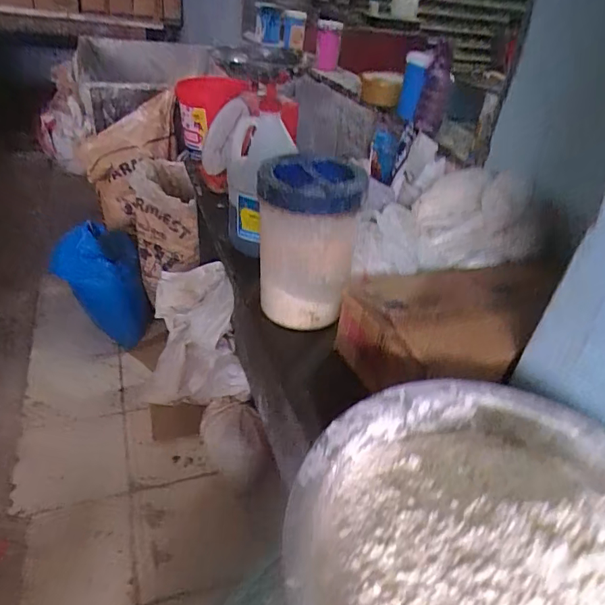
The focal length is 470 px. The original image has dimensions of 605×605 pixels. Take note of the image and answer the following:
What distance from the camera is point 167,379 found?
151.2cm

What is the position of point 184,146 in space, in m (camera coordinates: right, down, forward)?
(-0.467, -0.617, 1.858)

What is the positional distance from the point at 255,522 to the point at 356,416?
3.061ft

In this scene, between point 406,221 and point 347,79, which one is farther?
point 347,79

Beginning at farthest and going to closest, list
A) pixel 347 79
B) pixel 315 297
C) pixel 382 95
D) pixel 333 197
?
pixel 347 79 → pixel 382 95 → pixel 315 297 → pixel 333 197

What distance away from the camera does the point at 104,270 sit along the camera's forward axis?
5.460 feet

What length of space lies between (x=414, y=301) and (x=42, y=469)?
1.276m

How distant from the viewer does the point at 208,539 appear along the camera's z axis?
1.201 m

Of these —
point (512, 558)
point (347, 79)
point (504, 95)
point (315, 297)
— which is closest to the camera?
point (512, 558)

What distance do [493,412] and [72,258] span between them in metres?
1.603

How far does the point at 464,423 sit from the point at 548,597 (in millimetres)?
200

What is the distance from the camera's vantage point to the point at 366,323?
64.1 cm

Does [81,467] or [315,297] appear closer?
[315,297]

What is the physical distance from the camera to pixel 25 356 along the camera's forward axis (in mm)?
1745

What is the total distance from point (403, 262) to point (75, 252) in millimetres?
1307

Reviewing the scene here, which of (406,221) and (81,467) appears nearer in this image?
(406,221)

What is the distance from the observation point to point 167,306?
1413mm

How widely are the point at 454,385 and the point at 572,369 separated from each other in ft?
0.479

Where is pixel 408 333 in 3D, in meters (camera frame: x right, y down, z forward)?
(0.130, 0.038, 0.576)

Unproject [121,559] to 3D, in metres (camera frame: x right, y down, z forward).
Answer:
(-0.450, 0.641, 1.168)

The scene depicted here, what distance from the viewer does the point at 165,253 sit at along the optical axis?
5.470 ft

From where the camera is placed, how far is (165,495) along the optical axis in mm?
1322

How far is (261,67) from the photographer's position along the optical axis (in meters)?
1.207
